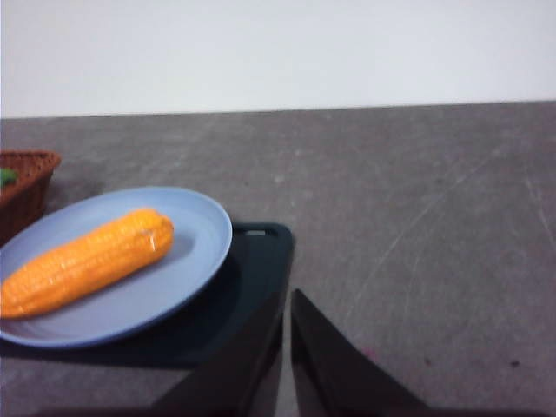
Of point [518, 16] and point [500, 242], the camera is closer to point [500, 242].
Of point [386, 292] and point [31, 135], the camera is closer to point [386, 292].
Of point [277, 209] and point [445, 19], the camera is closer to point [277, 209].
